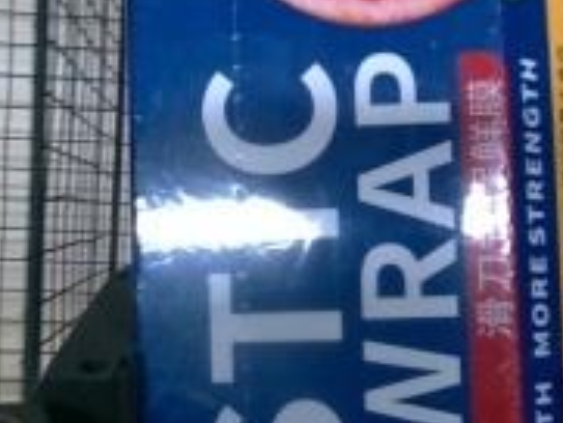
please estimate depth for point (377,290)
Use cm. No need to be exact.
=> 6
Point (94,213) further away than the plastic wrap box at pixel (346,278)? Answer yes or no.
=> Yes.
I want the one farther from the camera, point (365,284) or point (85,141).
=> point (85,141)
Does the camera see point (10,216) from a shorter distance than point (430,315)? Answer yes or no.
=> No.
Let me know the depth of point (110,94). Use cm. No need to be exact.
=> 32
Distance of point (10,216) relative to the plastic wrap box at pixel (346,278)? Use cm. No need to be exact.
=> 28
